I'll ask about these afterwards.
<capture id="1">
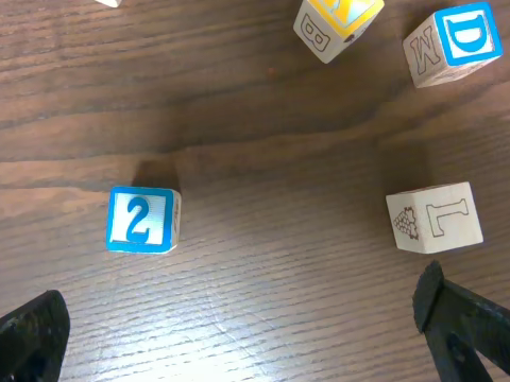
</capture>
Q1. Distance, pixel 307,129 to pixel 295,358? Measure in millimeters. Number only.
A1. 127

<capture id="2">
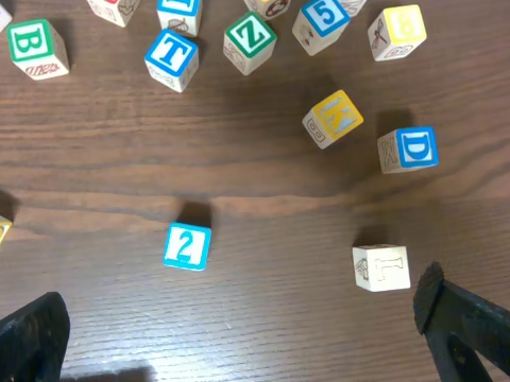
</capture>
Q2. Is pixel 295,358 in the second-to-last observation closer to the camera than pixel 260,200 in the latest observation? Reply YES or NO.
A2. YES.

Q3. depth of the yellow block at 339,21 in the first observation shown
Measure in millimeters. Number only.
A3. 175

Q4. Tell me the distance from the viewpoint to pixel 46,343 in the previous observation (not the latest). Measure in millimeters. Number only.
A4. 81

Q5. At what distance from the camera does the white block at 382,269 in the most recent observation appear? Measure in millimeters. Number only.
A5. 256

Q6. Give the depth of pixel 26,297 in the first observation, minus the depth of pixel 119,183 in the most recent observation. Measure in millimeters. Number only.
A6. -92

